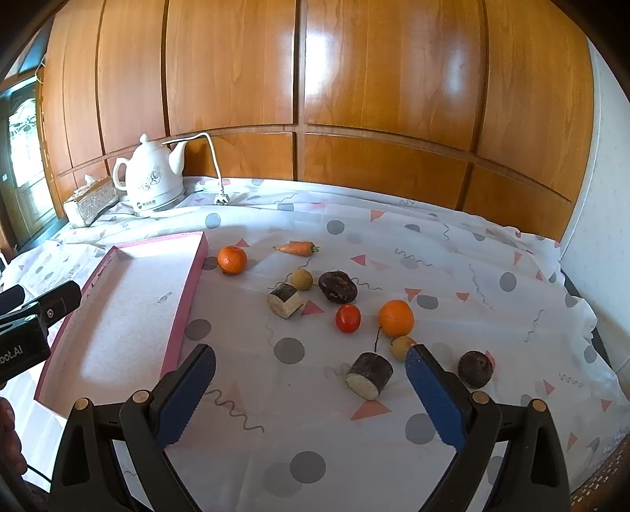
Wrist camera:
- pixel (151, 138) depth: 20.3 inches
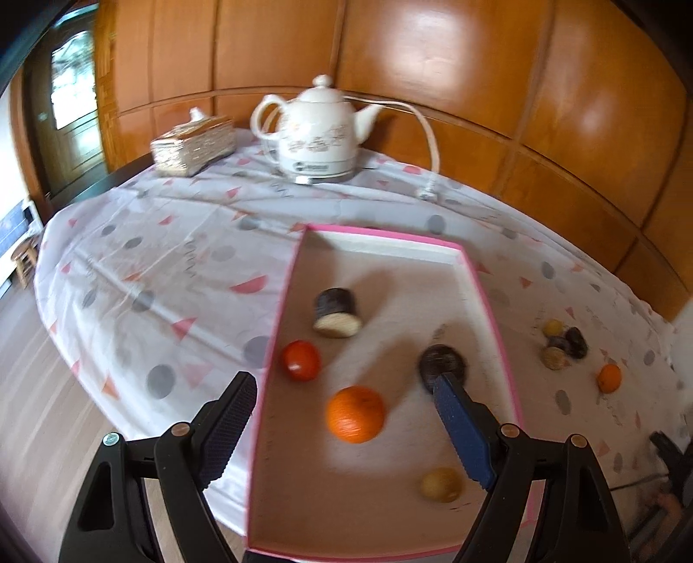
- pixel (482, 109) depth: 13.6 inches
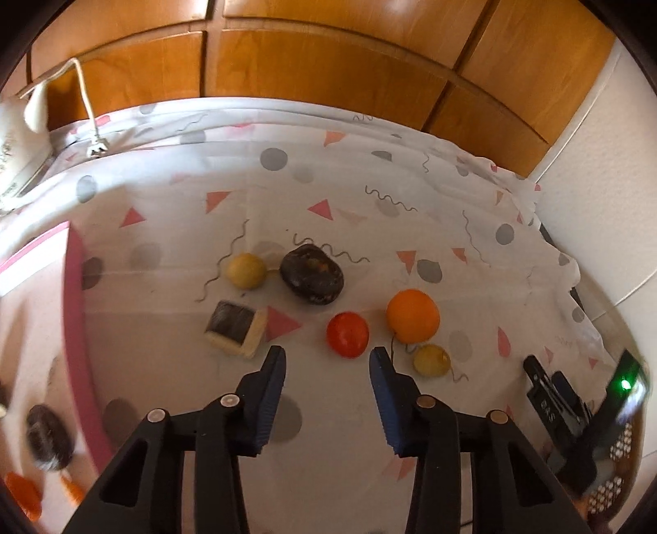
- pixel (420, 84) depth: 11.5 inches
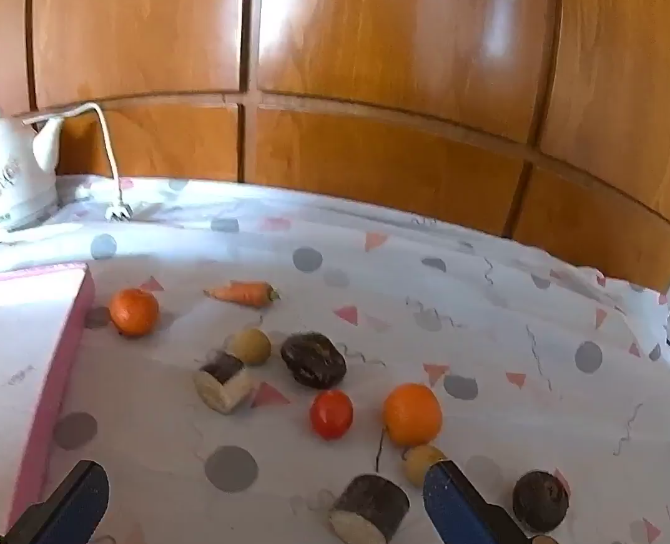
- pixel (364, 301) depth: 14.4 inches
